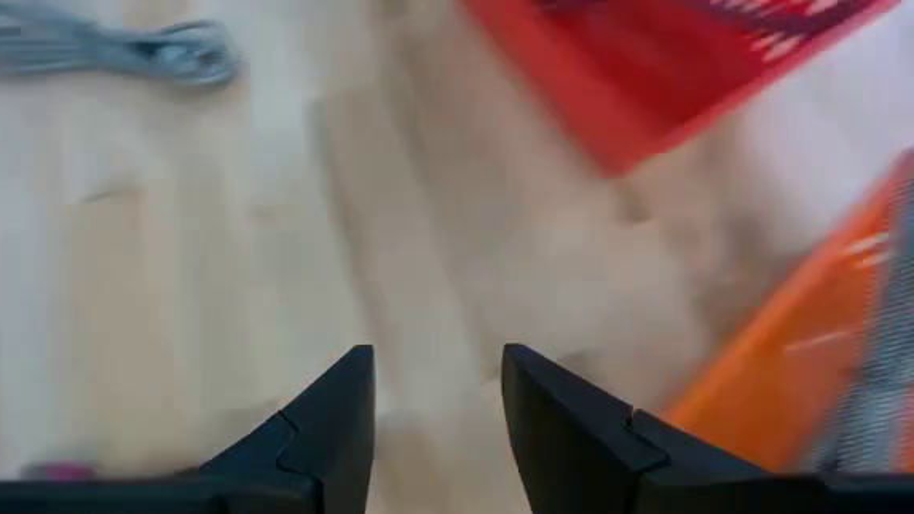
whats the distance gripper tips -> the red basket at (643,66)
Give it in millimetres. Roughly is fine. Answer: 200 mm
Lateral offset, tool tip to the orange basket at (760,401) in millimetres? Roughly is fine. Answer: 116 mm right
I want to know how far the orange basket at (760,401) is from the camera. Give it in millimetres. Roughly is fine. Answer: 181 mm
How far is the orange basket at (760,401) displaced vertically from the end effector's aim, in the end effector frame in millimetres? Roughly is fine. Answer: 46 mm down
